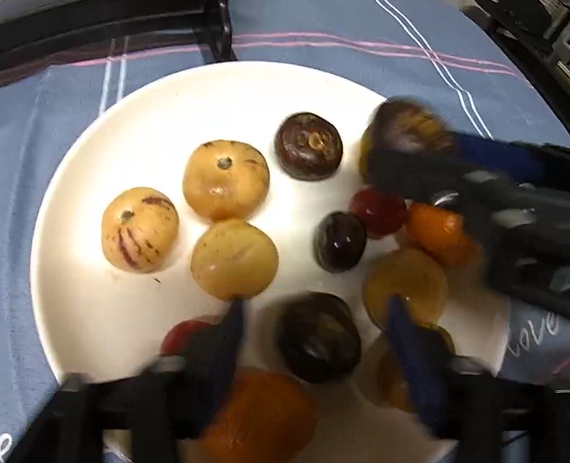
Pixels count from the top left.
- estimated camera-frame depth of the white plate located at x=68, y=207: 0.14 metres
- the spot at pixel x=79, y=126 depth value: 0.20 metres
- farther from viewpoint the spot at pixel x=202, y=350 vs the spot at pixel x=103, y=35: the spot at pixel x=103, y=35
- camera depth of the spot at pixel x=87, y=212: 0.15 metres
